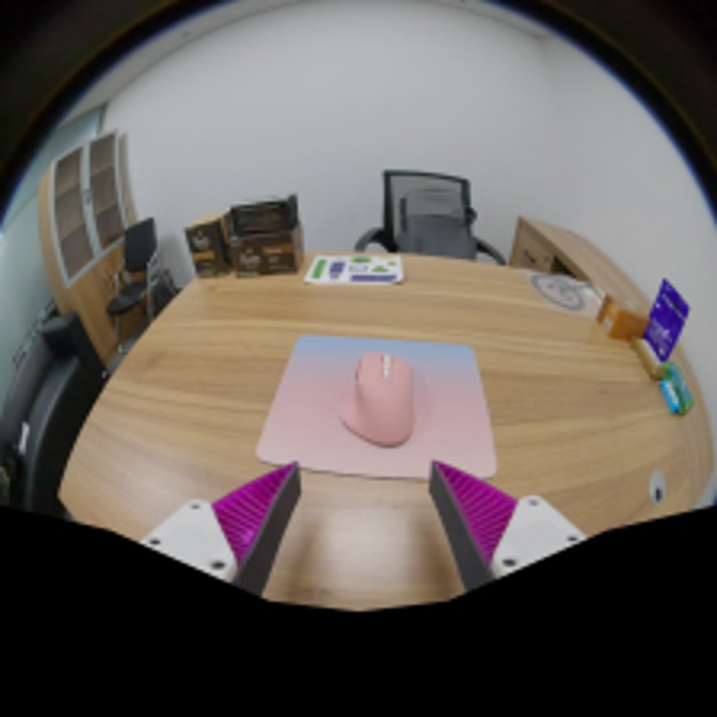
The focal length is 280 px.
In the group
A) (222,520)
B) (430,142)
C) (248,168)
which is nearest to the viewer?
(222,520)

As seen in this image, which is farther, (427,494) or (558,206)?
(558,206)

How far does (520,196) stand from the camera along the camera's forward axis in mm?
1345

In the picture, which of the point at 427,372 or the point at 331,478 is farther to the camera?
the point at 427,372

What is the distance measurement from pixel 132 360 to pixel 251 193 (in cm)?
164.0

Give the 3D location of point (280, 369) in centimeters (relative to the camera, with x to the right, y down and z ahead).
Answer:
(-10.8, 1.6, 37.4)

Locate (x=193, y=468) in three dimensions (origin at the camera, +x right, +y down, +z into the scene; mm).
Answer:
(-188, 126, 259)

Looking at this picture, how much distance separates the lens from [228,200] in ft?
5.20

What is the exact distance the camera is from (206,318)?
478 millimetres

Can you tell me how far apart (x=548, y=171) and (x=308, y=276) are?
178.4 cm

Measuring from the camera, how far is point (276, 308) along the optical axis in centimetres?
48.5

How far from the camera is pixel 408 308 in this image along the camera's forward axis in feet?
1.56

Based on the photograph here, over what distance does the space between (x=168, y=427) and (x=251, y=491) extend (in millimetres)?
273

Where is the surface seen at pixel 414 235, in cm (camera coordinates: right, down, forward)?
(23.3, -51.6, 108.4)

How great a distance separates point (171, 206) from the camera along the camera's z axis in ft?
5.22

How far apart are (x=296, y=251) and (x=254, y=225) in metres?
0.11

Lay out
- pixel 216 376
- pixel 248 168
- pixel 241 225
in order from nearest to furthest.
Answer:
1. pixel 216 376
2. pixel 241 225
3. pixel 248 168

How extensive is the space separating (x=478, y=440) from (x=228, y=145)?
6.842ft

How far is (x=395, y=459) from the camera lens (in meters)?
0.27

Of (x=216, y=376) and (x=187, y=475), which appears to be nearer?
(x=187, y=475)

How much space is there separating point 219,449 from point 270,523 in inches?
8.79

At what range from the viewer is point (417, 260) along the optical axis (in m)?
0.63

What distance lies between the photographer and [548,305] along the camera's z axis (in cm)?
49.3
